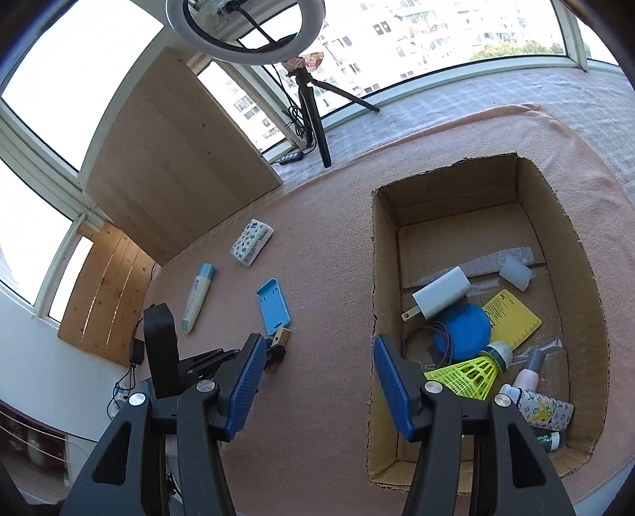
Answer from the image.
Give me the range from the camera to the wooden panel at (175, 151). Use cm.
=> 41.8
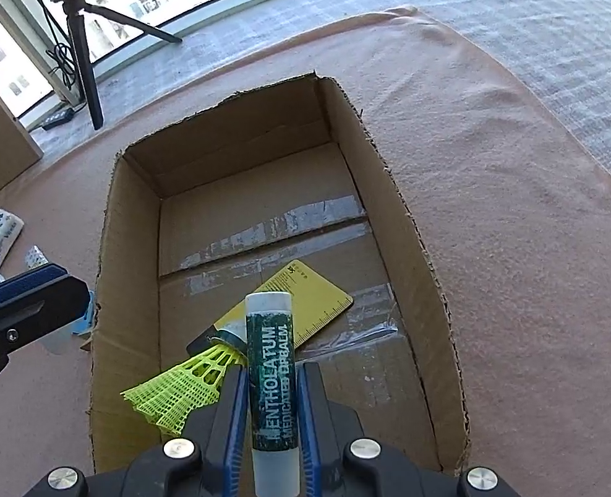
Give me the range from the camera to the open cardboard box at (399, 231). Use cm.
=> 19.0
